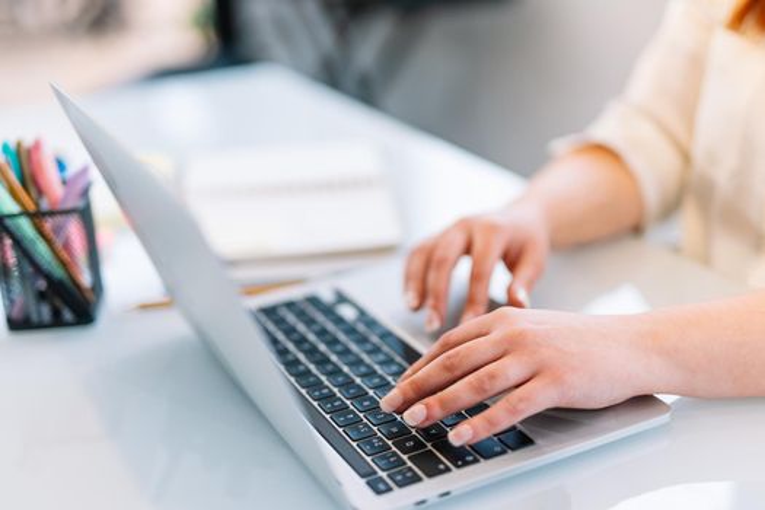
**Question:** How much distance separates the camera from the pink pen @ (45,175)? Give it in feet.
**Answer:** 4.0

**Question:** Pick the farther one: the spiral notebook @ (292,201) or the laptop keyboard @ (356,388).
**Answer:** spiral notebook

